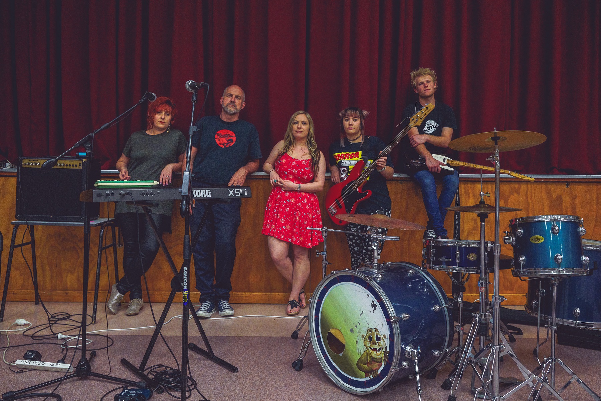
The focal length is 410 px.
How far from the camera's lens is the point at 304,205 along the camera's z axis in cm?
309

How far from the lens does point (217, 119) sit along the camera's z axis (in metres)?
3.25

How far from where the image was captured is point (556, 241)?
1929mm

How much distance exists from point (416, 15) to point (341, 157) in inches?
59.4

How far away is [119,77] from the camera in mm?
3557

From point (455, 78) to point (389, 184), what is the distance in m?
1.11

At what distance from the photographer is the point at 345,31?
11.4 feet

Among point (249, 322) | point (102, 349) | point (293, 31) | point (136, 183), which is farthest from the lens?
point (293, 31)

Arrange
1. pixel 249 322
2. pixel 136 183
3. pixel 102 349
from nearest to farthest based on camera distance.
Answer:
pixel 136 183, pixel 102 349, pixel 249 322

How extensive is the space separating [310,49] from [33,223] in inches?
99.9

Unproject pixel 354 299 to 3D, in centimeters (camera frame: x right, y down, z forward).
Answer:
(26, 47, 196)

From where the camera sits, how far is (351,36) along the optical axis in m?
3.60

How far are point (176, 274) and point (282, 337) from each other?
3.34ft

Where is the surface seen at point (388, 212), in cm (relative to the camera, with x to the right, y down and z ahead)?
(65, 9, 306)

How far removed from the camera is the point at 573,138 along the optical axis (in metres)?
3.60

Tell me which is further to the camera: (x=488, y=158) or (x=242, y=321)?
(x=242, y=321)

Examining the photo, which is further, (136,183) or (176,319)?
(176,319)

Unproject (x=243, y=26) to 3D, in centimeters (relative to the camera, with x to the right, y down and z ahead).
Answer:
(-49, -150, 357)

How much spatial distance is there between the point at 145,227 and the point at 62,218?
1.86 ft

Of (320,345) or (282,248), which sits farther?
(282,248)

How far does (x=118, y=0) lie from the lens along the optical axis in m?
3.57

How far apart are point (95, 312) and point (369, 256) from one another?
195cm

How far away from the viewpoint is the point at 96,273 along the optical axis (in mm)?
2947
